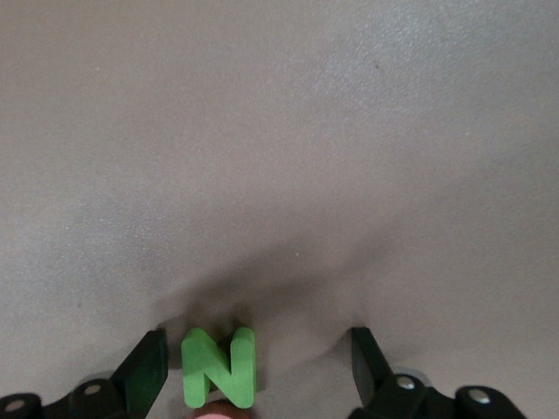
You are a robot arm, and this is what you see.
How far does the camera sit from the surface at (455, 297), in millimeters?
142 mm.

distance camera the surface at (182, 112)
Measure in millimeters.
137 mm.

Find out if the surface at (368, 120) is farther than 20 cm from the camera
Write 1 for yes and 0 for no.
0

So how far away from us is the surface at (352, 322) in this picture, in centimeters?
14.5 cm.

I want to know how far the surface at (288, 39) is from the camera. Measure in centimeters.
13.1 cm.

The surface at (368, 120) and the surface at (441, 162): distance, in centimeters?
3.3 cm.

